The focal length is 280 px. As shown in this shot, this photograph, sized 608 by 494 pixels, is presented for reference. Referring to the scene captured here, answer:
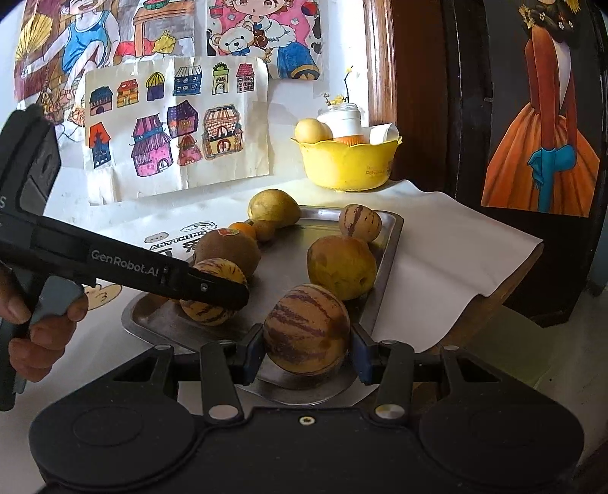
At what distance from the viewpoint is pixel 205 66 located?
41.4cm

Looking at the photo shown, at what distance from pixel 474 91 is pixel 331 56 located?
0.391 metres

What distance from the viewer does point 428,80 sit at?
0.533 metres

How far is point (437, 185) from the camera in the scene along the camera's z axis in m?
0.687

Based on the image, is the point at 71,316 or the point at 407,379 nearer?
the point at 407,379

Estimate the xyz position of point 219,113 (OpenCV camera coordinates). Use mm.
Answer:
(-169, -287, 474)

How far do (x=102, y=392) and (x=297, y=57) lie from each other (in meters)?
0.653

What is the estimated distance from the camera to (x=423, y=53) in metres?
0.493

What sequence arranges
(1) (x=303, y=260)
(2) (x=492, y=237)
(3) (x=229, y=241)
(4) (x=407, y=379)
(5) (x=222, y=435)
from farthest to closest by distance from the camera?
(2) (x=492, y=237) > (1) (x=303, y=260) > (3) (x=229, y=241) > (4) (x=407, y=379) > (5) (x=222, y=435)

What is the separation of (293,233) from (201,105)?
32.5cm

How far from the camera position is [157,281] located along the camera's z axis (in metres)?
0.122

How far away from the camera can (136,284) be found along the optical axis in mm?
115

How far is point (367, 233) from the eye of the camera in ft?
0.987

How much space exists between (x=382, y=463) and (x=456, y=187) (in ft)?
2.653

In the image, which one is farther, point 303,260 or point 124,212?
point 124,212

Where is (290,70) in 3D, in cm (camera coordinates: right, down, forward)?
(-3.6, -41.0, 50.6)

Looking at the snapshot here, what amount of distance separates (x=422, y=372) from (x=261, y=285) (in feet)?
0.653

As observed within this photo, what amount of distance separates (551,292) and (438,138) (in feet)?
2.791

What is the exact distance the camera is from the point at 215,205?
0.502 m

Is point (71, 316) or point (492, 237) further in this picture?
point (492, 237)

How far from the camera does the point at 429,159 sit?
2.085 ft

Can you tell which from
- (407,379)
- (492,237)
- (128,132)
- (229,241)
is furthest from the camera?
(128,132)

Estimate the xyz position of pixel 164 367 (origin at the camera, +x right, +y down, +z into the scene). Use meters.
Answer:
(-0.041, 0.030, 0.071)
